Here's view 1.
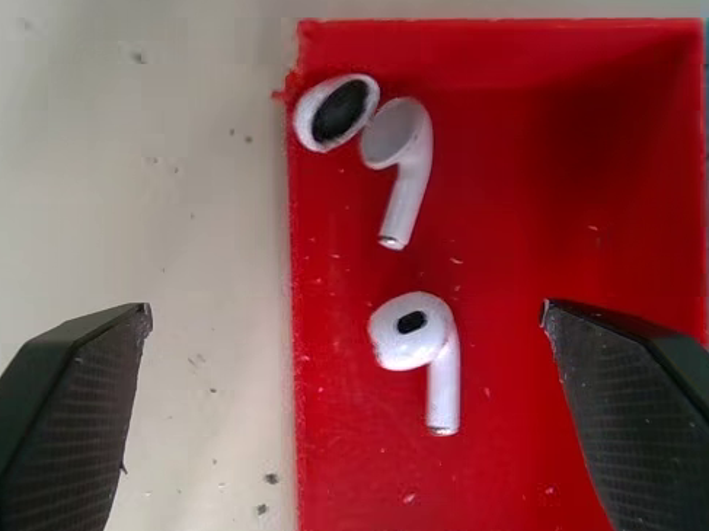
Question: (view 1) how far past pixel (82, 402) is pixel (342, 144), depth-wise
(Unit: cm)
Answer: 7.7 centimetres

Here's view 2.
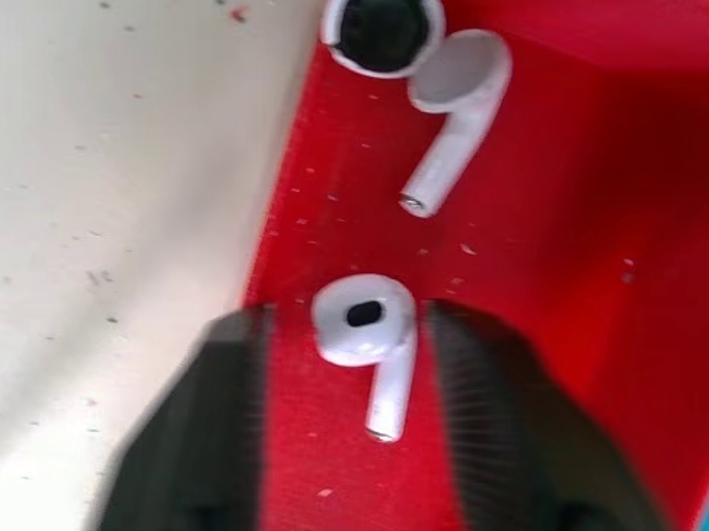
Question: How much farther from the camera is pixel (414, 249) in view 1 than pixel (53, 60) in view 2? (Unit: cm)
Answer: 3.9 centimetres

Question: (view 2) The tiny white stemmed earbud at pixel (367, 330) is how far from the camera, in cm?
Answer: 10.9 centimetres

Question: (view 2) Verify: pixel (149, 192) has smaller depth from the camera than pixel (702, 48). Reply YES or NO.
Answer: NO

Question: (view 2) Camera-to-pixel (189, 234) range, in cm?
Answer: 12.0 centimetres

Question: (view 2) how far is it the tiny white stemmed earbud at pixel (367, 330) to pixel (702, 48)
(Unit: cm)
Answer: 7.4 centimetres

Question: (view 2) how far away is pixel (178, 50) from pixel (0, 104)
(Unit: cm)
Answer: 3.8 centimetres

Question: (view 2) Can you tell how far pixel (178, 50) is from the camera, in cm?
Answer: 11.4 centimetres

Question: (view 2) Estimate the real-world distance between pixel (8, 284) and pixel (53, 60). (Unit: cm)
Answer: 4.8 centimetres

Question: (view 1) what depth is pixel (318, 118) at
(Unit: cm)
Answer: 13.4 centimetres

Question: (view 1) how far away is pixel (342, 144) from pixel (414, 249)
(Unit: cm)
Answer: 3.3 centimetres

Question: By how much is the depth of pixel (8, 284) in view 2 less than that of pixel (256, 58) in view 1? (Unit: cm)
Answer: 3.2 centimetres

